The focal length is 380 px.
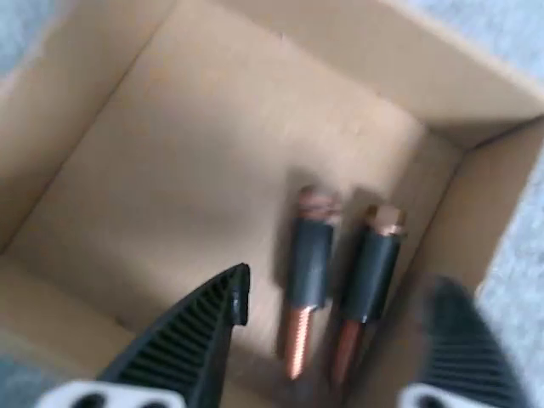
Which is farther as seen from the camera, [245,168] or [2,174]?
[245,168]

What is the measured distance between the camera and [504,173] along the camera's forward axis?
0.146m

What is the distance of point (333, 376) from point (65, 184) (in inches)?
5.32

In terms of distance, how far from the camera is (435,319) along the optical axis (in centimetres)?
9.9

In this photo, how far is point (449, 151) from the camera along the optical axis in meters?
0.179

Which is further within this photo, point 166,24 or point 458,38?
point 166,24

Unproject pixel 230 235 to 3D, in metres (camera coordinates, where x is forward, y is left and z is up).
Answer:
(0.161, 0.021, -0.013)

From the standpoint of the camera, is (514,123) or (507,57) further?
(507,57)

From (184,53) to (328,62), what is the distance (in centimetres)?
6.4

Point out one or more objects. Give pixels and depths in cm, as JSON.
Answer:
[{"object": "cardboard box", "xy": [162, 162], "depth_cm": 16.2}]

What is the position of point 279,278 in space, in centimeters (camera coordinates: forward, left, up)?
(16.2, 0.1, -3.1)

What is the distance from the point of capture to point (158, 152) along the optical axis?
162 mm

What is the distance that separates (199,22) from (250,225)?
0.305ft

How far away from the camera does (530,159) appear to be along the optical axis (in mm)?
136

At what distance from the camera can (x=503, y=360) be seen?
0.271 feet

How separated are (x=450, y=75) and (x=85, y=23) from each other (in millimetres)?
129

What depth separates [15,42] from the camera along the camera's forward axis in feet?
0.532

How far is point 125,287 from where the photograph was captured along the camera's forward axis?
0.157 m
